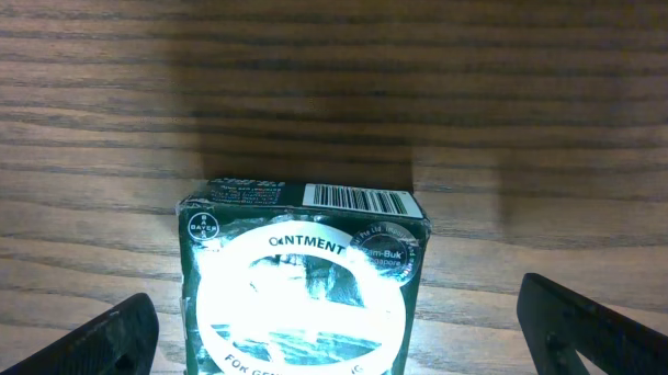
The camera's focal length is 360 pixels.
The distance from the camera to the barcode seen at 357,196 is 10 centimetres.
The dark green ointment box seen at 302,285 lies at roughly 9 centimetres from the camera.
The real-world distance between the barcode seen at 357,196 and the dark green ointment box seen at 302,285 is approximately 3 centimetres.
